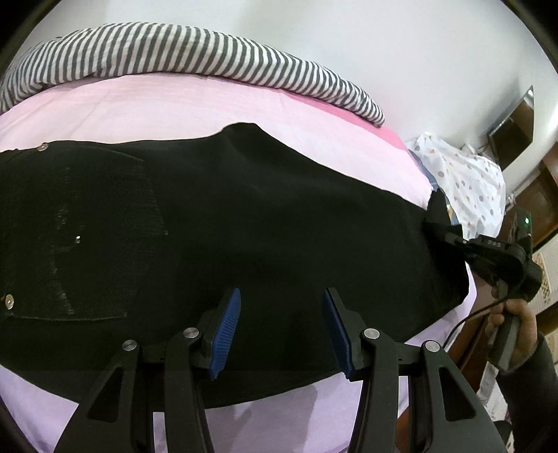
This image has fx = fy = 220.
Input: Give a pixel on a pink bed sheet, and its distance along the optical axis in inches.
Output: 174,105, 8.6 inches
